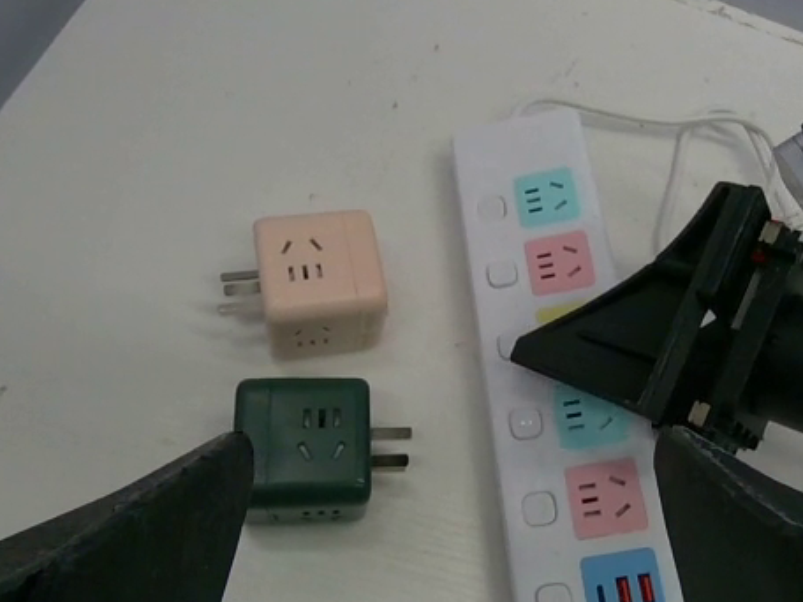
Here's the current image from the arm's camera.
Suppose the dark green cube adapter leans over sideways onto the socket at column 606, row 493. Which side of the dark green cube adapter should be propped, right or left, camera's view? Answer in JSON. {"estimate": "right"}
Does the socket lie within pixel columns width / 2 to width? Answer in JSON. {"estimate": "yes"}
